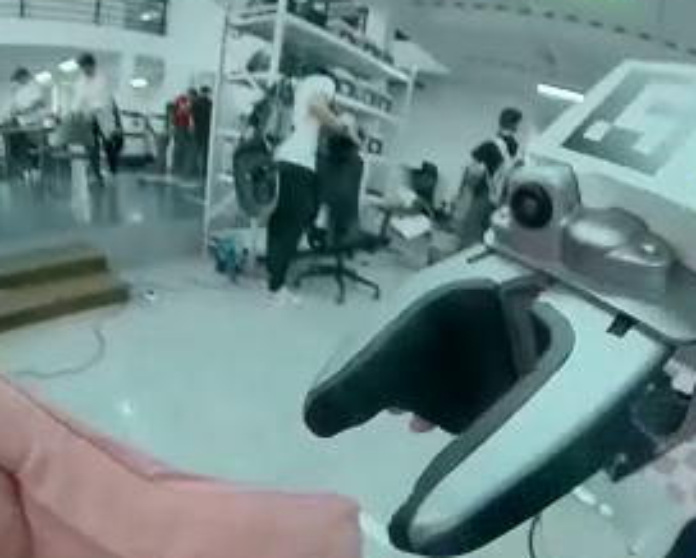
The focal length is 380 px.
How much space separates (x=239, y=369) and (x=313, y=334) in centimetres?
65.6

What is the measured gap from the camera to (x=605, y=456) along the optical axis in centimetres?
10.0

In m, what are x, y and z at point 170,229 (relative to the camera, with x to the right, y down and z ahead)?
(-1.415, -0.455, 3.014)

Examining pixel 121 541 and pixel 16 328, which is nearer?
pixel 121 541

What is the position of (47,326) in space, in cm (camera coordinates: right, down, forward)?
(-157.2, 17.3, 168.2)

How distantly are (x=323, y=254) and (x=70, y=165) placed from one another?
2.85 metres

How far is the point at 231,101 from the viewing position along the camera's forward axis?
3.12 meters

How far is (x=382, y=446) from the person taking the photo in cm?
159.3

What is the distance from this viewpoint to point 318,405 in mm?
159

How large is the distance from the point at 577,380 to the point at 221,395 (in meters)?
1.66

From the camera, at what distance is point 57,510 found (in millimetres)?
279

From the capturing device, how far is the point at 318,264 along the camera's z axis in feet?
10.44

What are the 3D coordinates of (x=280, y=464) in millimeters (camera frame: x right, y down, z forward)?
(-237, 677, 1299)

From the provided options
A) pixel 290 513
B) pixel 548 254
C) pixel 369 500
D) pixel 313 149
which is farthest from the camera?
pixel 313 149

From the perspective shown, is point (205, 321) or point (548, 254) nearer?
point (548, 254)

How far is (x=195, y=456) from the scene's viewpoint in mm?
1204

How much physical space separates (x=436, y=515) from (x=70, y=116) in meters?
4.60

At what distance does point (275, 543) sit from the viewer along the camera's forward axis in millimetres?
362

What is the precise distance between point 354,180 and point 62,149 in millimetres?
3019

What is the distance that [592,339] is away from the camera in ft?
0.38

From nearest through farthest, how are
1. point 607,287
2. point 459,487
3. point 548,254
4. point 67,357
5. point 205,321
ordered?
point 459,487 < point 607,287 < point 548,254 < point 67,357 < point 205,321

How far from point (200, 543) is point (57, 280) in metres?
2.31

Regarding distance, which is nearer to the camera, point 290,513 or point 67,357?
point 290,513
